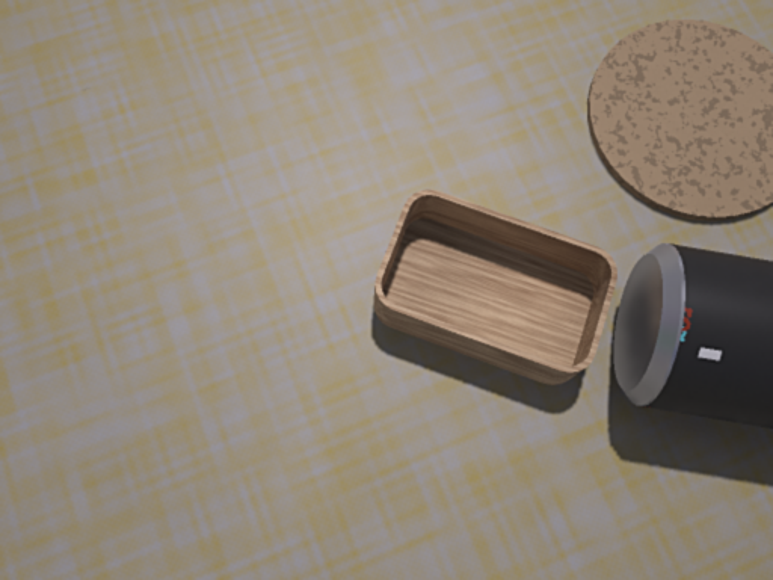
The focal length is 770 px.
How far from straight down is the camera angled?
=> around 18 deg
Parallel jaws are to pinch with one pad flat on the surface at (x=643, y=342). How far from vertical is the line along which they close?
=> around 90 deg
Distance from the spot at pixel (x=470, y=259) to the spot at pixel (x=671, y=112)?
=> around 10 centimetres
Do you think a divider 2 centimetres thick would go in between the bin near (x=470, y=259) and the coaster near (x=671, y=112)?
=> yes
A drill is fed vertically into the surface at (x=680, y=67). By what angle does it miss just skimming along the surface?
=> around 90 deg
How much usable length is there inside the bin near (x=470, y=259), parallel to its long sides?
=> around 7 centimetres
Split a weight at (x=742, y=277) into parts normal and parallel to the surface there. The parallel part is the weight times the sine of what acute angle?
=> around 26 deg
